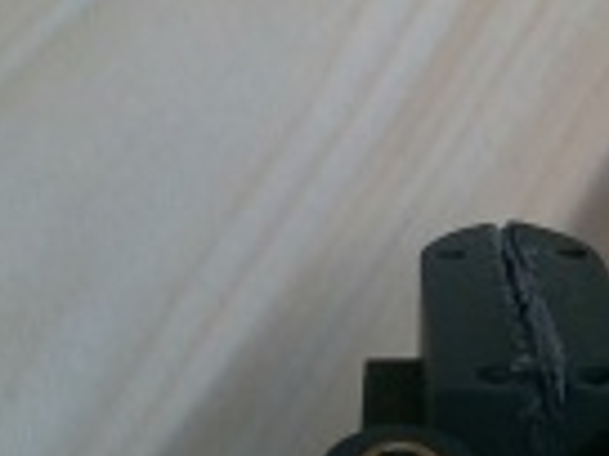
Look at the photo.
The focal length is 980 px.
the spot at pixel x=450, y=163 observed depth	0.141 meters.
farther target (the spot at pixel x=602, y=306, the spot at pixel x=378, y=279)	The spot at pixel x=378, y=279.
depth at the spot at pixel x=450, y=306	0.091 meters.
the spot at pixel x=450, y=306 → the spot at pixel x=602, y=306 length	0.014 meters.
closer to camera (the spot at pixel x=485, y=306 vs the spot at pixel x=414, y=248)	The spot at pixel x=485, y=306.
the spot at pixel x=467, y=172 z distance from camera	0.141 meters.
